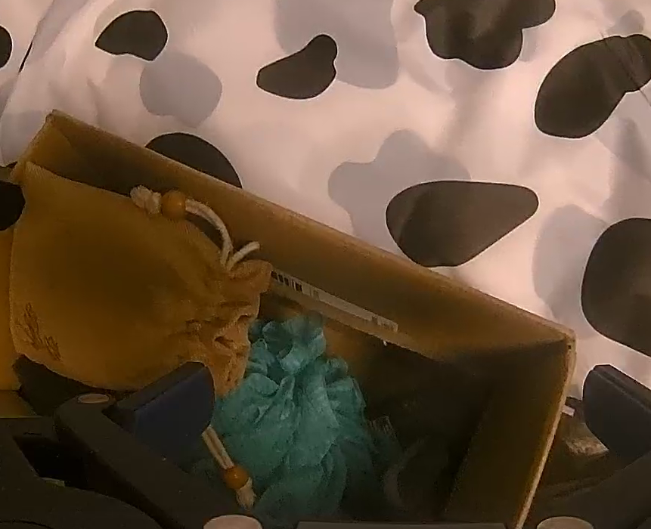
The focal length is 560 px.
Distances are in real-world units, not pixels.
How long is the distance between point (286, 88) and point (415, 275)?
0.396 feet

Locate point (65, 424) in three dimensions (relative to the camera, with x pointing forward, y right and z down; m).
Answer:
(0.079, -0.041, 0.025)

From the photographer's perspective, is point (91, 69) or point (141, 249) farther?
point (91, 69)

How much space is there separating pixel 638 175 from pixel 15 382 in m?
0.344

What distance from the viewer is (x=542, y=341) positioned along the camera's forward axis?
0.203 meters

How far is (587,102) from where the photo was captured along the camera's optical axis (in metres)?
0.243

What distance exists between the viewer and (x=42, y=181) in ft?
0.810

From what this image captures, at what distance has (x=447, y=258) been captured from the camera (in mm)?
257

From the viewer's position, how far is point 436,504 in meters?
0.265

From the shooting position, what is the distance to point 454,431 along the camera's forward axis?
0.267 meters

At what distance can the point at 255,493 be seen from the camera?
254mm

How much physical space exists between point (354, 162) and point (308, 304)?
72mm

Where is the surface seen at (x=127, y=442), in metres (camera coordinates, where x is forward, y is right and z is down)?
(0.076, -0.029, 0.026)

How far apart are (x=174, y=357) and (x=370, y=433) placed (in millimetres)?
101

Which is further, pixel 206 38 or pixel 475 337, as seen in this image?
pixel 206 38

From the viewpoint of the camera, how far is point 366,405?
279 mm
